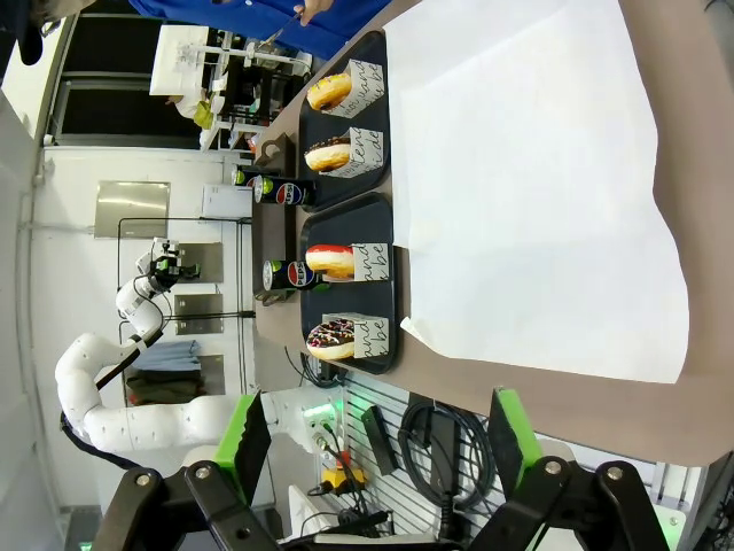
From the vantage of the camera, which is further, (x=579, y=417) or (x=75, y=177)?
(x=75, y=177)

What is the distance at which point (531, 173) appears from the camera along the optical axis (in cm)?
35.0

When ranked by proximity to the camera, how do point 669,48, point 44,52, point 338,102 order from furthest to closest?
point 44,52 > point 338,102 > point 669,48

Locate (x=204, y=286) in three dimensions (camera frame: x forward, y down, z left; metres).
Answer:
(3.818, 0.025, 1.579)

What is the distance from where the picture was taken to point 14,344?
255.2cm

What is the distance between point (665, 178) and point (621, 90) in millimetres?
77

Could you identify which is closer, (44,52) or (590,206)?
(590,206)

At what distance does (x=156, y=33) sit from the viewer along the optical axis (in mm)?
3349

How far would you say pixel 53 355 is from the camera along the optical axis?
3026mm

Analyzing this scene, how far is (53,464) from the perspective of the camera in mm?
2930

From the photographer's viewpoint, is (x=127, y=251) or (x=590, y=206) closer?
(x=590, y=206)

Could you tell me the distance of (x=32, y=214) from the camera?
2903 mm

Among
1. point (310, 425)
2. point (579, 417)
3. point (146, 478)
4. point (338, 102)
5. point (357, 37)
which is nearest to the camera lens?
point (146, 478)

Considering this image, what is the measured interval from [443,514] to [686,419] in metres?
0.538

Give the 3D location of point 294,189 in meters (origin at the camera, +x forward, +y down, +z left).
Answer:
(0.746, -0.173, 0.136)

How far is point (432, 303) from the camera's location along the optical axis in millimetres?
459

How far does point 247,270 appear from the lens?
4022mm

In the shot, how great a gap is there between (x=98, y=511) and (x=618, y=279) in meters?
4.589

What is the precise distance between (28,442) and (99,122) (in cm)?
301.6

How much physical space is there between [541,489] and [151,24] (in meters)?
4.811

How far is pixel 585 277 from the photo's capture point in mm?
308

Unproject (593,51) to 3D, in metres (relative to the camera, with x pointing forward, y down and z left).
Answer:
(0.276, -0.197, -0.191)

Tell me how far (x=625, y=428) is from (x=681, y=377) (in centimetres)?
6.8
